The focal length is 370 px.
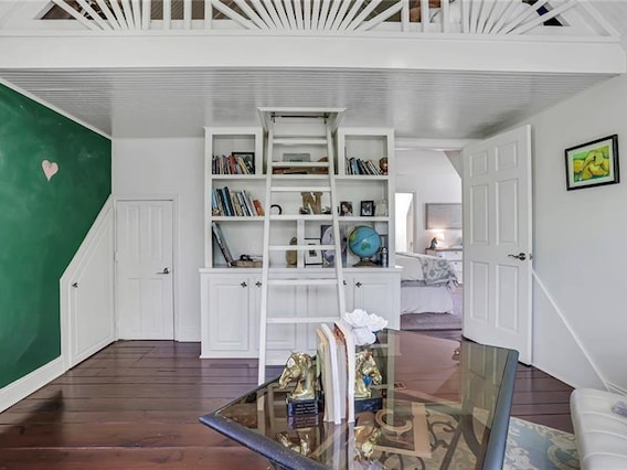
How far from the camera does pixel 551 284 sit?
3.10m

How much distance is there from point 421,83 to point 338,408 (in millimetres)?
2190

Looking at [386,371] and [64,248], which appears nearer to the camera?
[386,371]

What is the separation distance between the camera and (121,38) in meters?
2.19

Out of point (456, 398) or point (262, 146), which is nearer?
point (456, 398)

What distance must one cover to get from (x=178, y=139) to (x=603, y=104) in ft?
12.1

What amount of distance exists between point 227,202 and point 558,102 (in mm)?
2894

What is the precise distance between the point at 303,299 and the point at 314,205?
3.08 feet

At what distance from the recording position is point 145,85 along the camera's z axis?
98.0 inches

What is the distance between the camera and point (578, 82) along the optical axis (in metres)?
2.58

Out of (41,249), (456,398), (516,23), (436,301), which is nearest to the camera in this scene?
(456,398)

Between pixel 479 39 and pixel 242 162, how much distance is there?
2182 millimetres

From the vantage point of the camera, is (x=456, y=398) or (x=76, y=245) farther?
(x=76, y=245)

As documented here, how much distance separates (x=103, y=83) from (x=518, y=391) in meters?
3.64

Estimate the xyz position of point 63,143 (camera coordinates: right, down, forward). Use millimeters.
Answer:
(-2125, -773, 3090)

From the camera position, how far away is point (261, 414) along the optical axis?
1.25 metres

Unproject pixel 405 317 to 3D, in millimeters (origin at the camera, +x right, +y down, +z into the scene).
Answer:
(1179, 1057, 4824)

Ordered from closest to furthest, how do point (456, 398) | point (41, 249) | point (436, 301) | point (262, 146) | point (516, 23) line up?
point (456, 398) → point (516, 23) → point (41, 249) → point (262, 146) → point (436, 301)

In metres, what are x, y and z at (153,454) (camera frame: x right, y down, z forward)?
(-0.84, 1.16, 1.94)

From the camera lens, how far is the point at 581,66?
7.87 ft

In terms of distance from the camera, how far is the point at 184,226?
399 cm

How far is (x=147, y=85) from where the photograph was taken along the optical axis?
8.17 feet

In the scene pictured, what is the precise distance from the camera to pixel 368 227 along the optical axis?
358 centimetres
